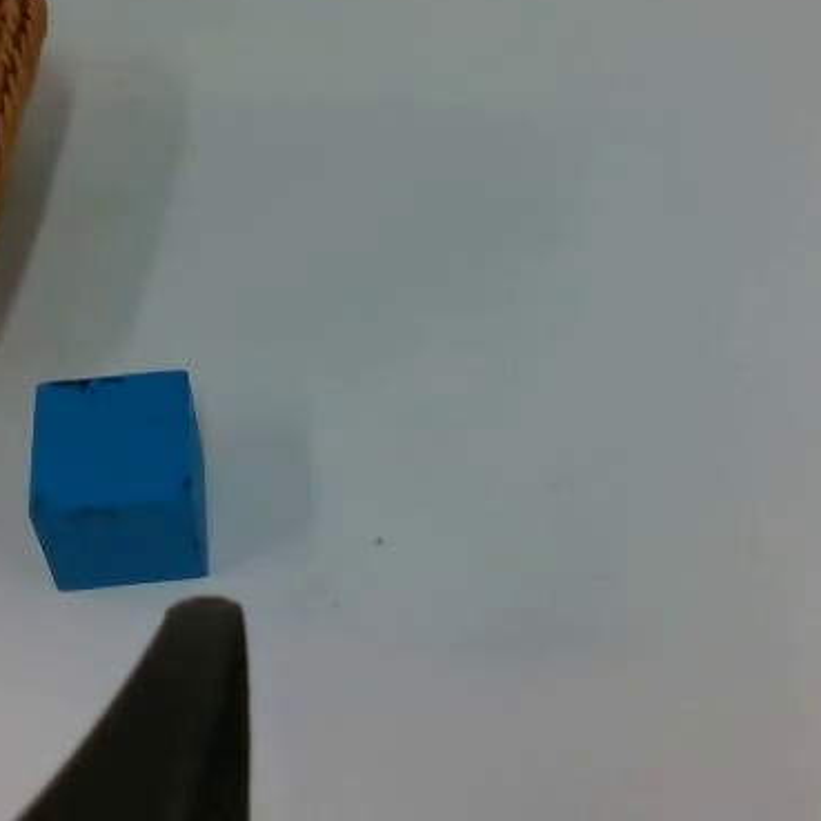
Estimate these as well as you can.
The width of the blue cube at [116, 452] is 5.0 cm.
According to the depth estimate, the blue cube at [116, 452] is 41.0 cm from the camera.
